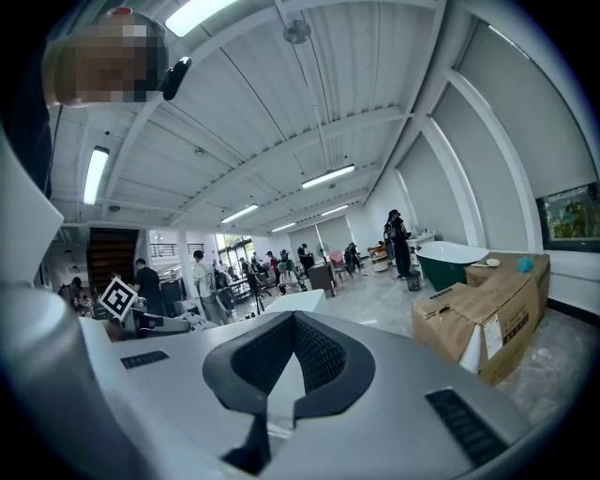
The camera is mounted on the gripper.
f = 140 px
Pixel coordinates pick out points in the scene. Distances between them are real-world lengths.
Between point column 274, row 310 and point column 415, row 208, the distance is 361.3 cm.
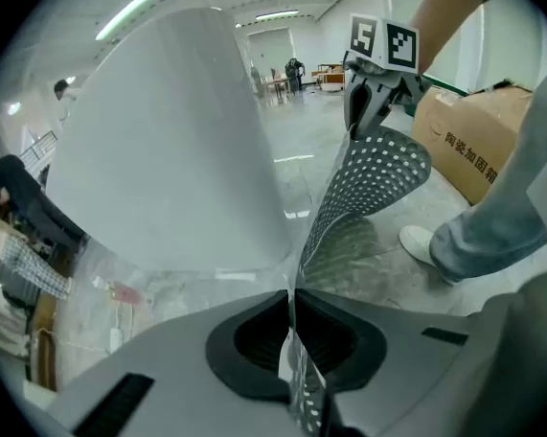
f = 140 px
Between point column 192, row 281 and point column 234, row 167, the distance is 49.4 cm.
